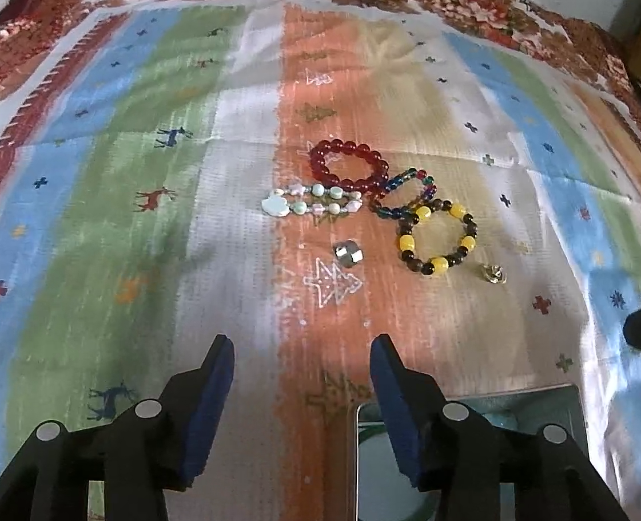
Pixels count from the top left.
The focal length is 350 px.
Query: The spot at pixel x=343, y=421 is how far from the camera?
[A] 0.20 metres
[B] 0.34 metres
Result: [A]
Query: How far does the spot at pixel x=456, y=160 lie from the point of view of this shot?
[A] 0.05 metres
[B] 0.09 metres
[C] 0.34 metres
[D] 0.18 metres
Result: [C]
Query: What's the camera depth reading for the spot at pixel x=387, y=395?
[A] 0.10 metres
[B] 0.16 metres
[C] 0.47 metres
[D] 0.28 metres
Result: [A]
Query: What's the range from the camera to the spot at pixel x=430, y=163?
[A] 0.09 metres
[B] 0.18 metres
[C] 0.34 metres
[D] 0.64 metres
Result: [C]
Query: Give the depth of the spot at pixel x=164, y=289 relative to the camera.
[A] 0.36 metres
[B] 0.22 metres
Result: [B]
